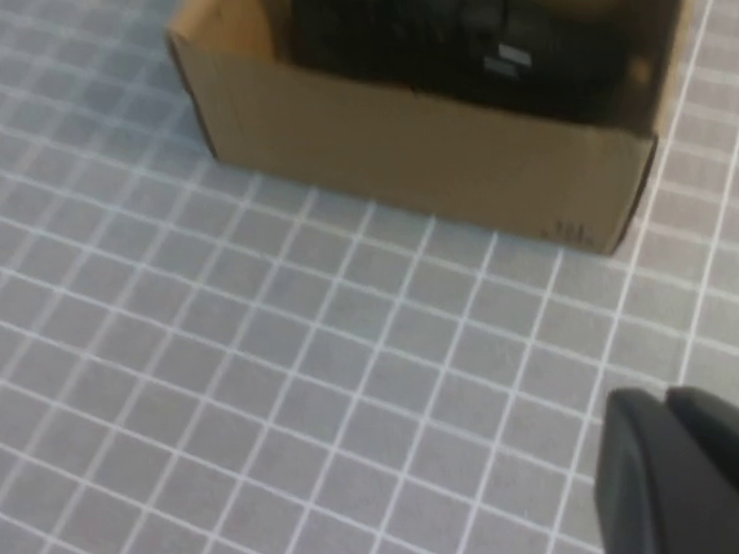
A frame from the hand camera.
Point <711, 215> — depth? A rough figure will do. 571 millimeters.
How far would I have to move to get from point <520, 313> to point <131, 412> in a straight line? A rough figure will do. 273 millimeters.
How far would I have to move to get from point <531, 20> to point <94, 187> in a straight line? A rough figure will do. 361 millimeters.
